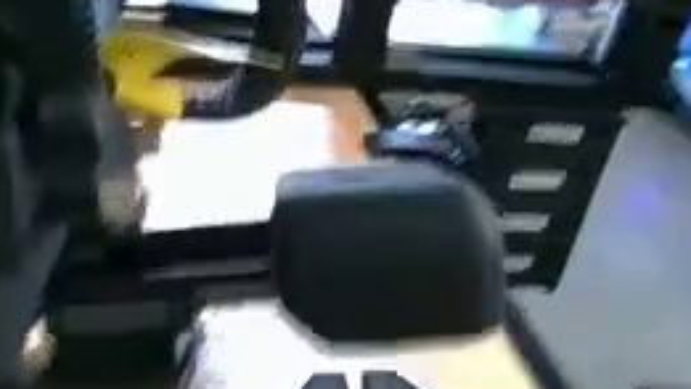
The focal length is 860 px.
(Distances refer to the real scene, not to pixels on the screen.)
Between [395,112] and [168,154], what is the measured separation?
0.638 feet

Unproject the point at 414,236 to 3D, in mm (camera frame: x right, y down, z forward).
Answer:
(11, 7, 138)

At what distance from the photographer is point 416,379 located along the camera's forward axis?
1.204 ft

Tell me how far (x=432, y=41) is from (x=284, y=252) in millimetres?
574

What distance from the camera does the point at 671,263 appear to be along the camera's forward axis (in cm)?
183.8

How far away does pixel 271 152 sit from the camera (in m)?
0.54

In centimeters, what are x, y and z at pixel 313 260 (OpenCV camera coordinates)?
(-0.5, 1.1, 13.9)

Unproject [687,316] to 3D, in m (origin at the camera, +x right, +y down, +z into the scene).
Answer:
(0.645, 0.235, 1.669)

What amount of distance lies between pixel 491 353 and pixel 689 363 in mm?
1276

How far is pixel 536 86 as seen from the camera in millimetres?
677

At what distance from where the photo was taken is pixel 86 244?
0.515ft

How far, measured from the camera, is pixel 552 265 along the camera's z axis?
74.4cm

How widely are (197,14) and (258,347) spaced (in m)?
0.39

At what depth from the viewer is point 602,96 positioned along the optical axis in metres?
0.69

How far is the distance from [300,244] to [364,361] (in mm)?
242

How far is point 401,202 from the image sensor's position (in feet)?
0.45

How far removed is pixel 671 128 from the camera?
2.54 meters
